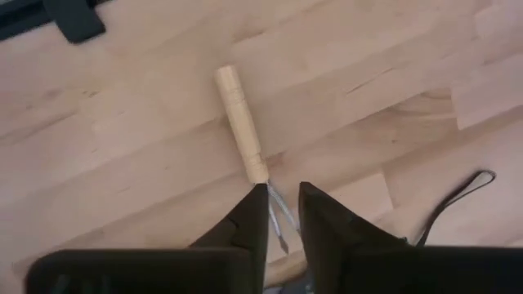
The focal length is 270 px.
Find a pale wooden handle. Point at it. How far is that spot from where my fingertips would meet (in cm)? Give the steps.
Where the fingertips would meet: at (284, 193), depth ≈ 10.9 cm
Pale wooden handle: at (237, 107), depth ≈ 19.3 cm
Ahead = object depth − fingertip depth = 19.3 − 10.9 = 8.4 cm
Right of the fingertips ≈ -2.6 cm
Down from the fingertips ≈ -4.8 cm
Distance = √(ahead² + right² + down²) = √(8.4² + (-2.6)² + (-4.8)²) = 10.0 cm
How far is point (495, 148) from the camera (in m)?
0.246
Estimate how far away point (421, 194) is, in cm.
24.5
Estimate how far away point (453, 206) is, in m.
0.253
